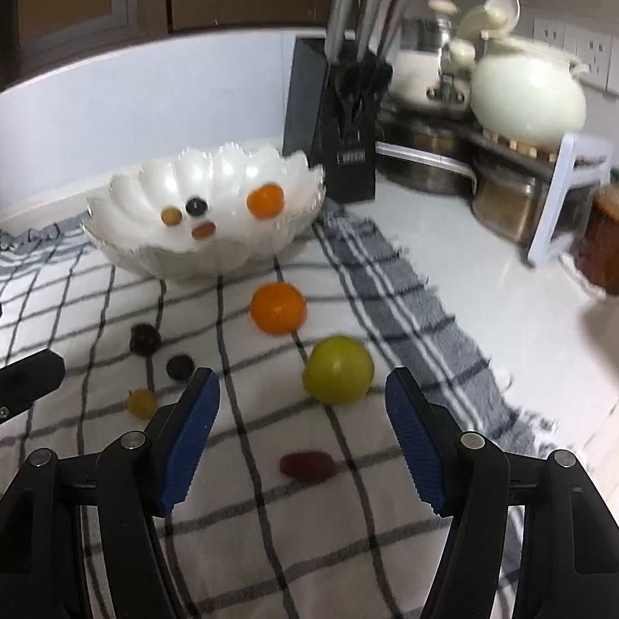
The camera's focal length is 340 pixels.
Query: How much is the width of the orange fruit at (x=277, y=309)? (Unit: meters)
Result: I'd say 0.046 meters.
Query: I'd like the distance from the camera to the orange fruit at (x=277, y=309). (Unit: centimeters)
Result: 26.2 centimeters or so.
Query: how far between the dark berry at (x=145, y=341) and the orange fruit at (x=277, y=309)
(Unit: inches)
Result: My estimate is 4.3 inches.
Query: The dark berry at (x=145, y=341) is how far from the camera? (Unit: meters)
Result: 0.249 meters.
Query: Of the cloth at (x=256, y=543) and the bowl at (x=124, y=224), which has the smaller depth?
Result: Closer: the cloth
